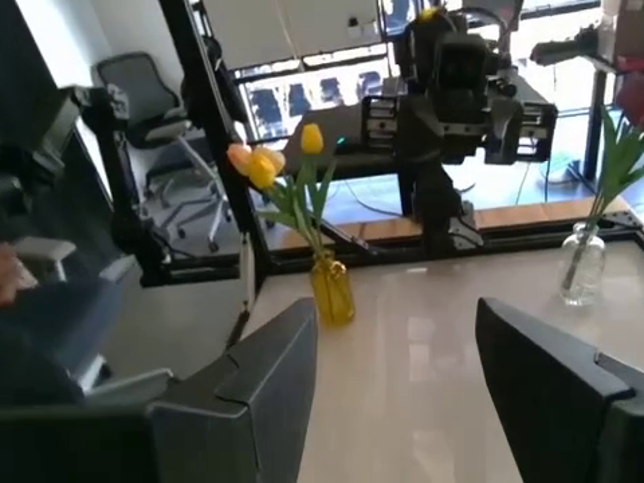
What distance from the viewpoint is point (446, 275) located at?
2.605 ft

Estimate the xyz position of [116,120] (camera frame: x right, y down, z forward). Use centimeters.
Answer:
(-38.3, -22.8, 85.4)

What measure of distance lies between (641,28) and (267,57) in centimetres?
235.2

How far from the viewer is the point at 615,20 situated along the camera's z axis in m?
1.934

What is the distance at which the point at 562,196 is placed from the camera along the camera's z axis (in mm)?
2492

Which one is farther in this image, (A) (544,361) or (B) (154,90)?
(B) (154,90)

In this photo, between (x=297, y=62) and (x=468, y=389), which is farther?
(x=297, y=62)

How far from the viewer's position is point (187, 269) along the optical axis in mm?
1003

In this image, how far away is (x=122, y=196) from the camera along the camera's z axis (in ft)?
2.874

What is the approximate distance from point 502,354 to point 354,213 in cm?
277.0

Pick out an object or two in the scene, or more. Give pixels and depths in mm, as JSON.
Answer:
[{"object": "yellow vase", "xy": [332, 291], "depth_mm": 712}]

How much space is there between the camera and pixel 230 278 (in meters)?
0.963

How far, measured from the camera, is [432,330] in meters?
0.684

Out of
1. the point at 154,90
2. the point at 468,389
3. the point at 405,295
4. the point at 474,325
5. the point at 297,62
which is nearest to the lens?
the point at 468,389

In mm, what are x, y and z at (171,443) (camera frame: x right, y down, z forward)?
(-13, 17, 39)

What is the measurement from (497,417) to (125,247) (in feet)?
2.519

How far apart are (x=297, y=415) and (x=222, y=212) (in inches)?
122.37

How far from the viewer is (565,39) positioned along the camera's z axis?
2.322 m
